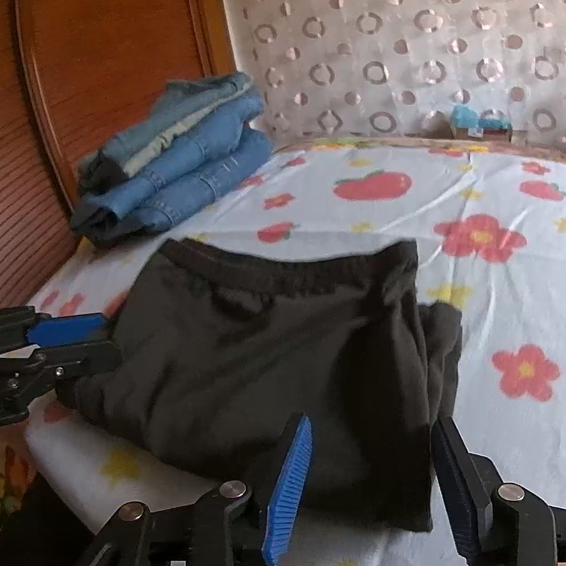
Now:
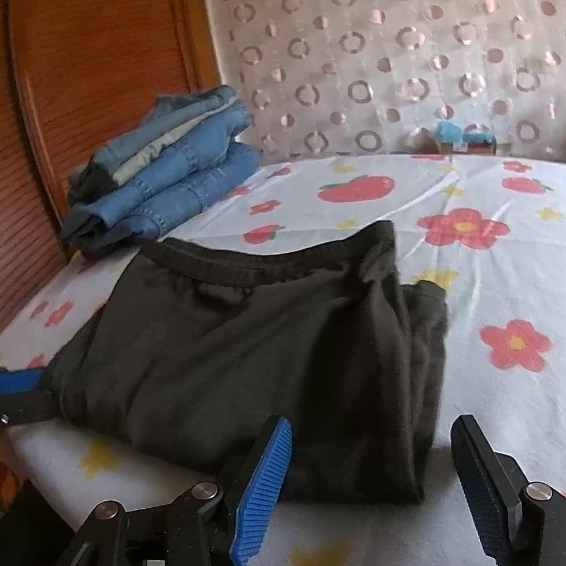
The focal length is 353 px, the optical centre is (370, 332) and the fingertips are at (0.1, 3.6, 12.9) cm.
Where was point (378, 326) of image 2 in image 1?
[398, 352]
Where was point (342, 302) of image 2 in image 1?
[362, 321]
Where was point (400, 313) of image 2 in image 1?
[417, 336]
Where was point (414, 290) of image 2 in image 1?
[431, 312]
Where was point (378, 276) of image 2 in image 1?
[398, 297]
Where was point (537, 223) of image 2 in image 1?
[553, 235]
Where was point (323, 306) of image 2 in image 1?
[344, 325]
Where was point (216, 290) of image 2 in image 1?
[234, 295]
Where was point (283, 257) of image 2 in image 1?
[302, 265]
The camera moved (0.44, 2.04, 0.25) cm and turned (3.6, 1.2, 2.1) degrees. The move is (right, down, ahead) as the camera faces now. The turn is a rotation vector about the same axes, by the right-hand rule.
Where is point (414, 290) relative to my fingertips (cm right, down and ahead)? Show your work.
Match in image 1: (431, 312)
Lens distortion: small
With the camera's turn undone = (431, 312) rotated by (-3.6, -1.2, -2.1) degrees = (423, 332)
Shift in y = 332 - 290 = 42 px
Pixels from centre = 332 - 332 = 0 px
Depth = (focal length * move down - pixels from centre * move ahead) / shift = (353 * 2.04 - 0 * 0.25) / 42 = (720.12 - 0) / 42 = 720.12 / 42 = 17.1 cm
Right of the camera = (x - centre x) * depth / focal length = (414 - 370) * 17.1 / 353 = 2.1 cm
Down from the camera = (y - centre y) * depth / focal length = (290 - 332) * 17.1 / 353 = -2.0 cm
From the fingertips = (right, down, depth) - fingertips = (2.1, -2.0, 17.1) - (0.1, 3.6, 12.9) = (2.0, -5.6, 4.2) cm
If I closed now, would that point be between the fingertips? no
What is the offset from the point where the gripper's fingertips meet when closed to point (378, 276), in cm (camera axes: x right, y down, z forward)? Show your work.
Match in image 1: (398, 297)
Lens distortion: small
With the camera's turn undone = (398, 297) rotated by (-3.6, -1.2, -2.1) degrees = (390, 318)
Shift in y = 318 - 276 = 42 px
Pixels from centre = 318 - 332 = -14 px
Depth = (focal length * move down - pixels from centre * move ahead) / shift = (353 * 2.04 - (-14) * 0.25) / 42 = (720.12 - (-3.5)) / 42 = 723.62 / 42 = 17.2 cm
Right of the camera = (x - centre x) * depth / focal length = (378 - 370) * 17.2 / 353 = 0.4 cm
Down from the camera = (y - centre y) * depth / focal length = (276 - 332) * 17.2 / 353 = -2.7 cm
From the fingertips = (right, down, depth) - fingertips = (0.4, -2.7, 17.2) - (0.1, 3.6, 12.9) = (0.3, -6.3, 4.3) cm
If I closed now, would that point be between the fingertips? no
